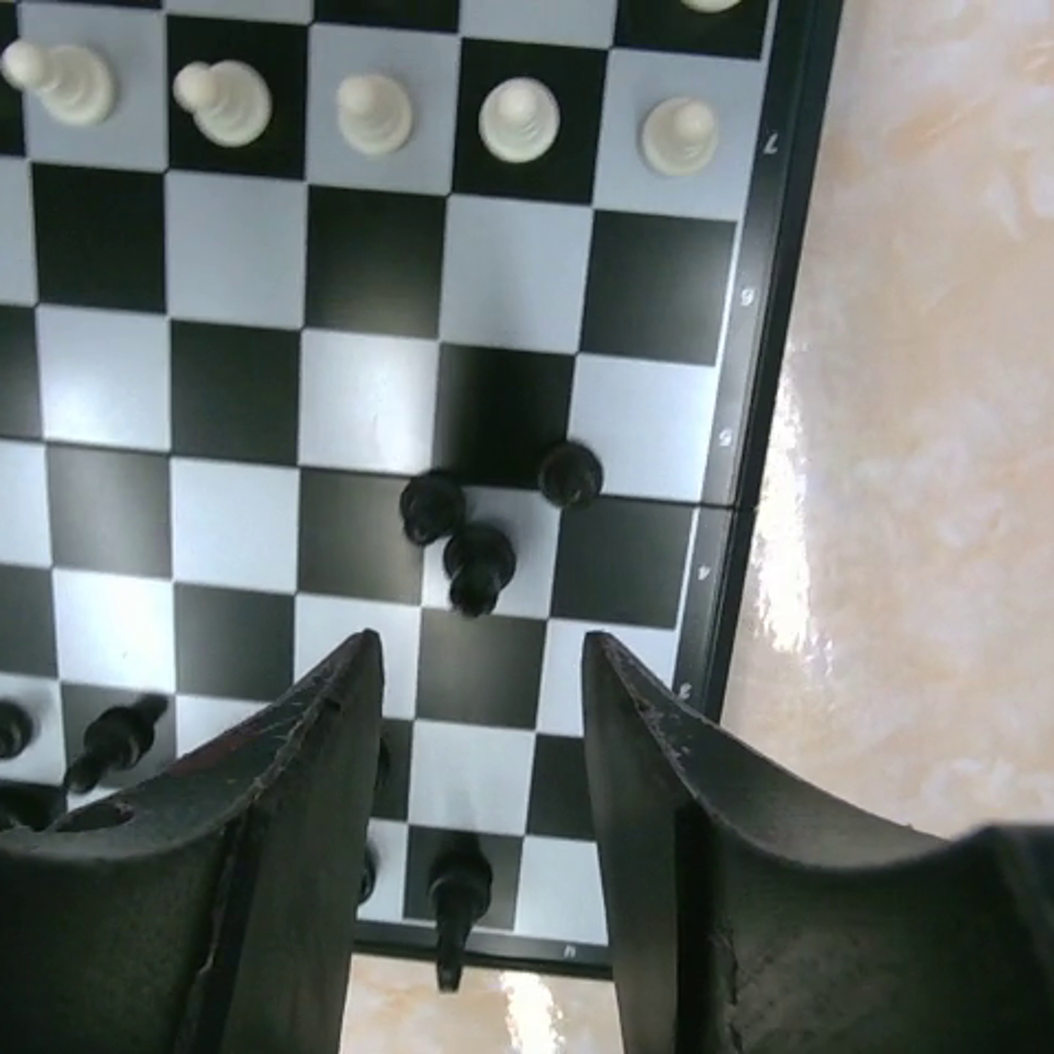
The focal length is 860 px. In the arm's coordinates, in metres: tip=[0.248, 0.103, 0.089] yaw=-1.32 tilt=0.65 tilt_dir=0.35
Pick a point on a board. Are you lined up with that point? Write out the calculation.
Board: pixel (244, 396)
Going straight down, the gripper lands at: (500, 583)
Offset right in the image ≈ -0.061 m
Offset up in the image ≈ 0.038 m
Image right, in the arm's axes = (cos(yaw), sin(yaw)) = (cos(-1.32), sin(-1.32)) = (0.248, -0.969)
Image up, in the arm's axes = (-sin(yaw), cos(yaw)) = (0.969, 0.248)
Move = offset right × image right + offset up × image up = -0.061 × (0.248, -0.969) + 0.038 × (0.969, 0.248) = (0.022, 0.069) m
Goal = tip + move = (0.248, 0.103) + (0.022, 0.069) = (0.270, 0.172) m
Length of the move = √(0.022² + 0.069²) = 0.072 m
Lined up (within 0.02 m)? 0.072 ≥ 0.02, so no
